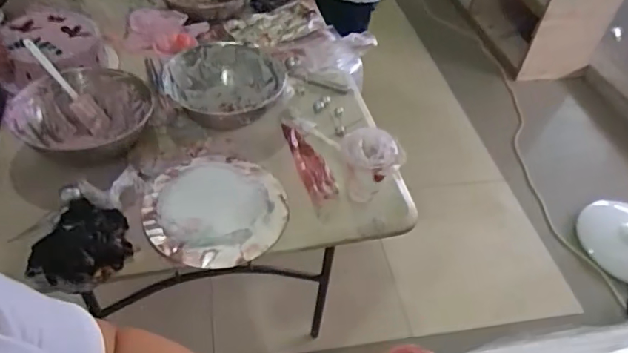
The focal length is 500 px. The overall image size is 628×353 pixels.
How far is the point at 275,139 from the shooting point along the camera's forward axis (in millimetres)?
1009

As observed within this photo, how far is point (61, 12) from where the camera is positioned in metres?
1.094

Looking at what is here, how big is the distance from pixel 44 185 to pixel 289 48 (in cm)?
61.5

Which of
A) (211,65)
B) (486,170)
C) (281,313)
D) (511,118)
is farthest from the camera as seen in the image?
(511,118)

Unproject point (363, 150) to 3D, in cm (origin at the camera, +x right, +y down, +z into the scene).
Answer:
(8.5, -4.5, 84.9)

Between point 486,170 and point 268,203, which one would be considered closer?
point 268,203

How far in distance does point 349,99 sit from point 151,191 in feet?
1.578

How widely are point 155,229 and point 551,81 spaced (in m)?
2.273

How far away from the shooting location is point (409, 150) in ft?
6.400

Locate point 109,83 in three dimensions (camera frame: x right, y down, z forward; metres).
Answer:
(-0.398, -0.181, 0.972)

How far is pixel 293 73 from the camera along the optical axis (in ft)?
3.769

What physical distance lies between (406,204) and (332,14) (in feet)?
2.900

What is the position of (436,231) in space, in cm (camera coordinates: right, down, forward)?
(47.0, 21.2, 191.4)

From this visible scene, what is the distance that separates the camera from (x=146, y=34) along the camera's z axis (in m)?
1.051

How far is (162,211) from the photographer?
84.9cm

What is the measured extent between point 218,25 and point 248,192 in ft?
1.687

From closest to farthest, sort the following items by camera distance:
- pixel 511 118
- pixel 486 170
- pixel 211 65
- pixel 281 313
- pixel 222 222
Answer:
pixel 222 222, pixel 211 65, pixel 281 313, pixel 486 170, pixel 511 118

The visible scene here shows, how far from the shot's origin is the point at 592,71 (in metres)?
2.412

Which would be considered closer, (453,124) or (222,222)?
(222,222)

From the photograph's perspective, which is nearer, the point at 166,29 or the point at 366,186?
the point at 366,186

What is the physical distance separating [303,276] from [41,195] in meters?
0.642

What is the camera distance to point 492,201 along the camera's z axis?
1939 millimetres

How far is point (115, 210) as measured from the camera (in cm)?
84.3
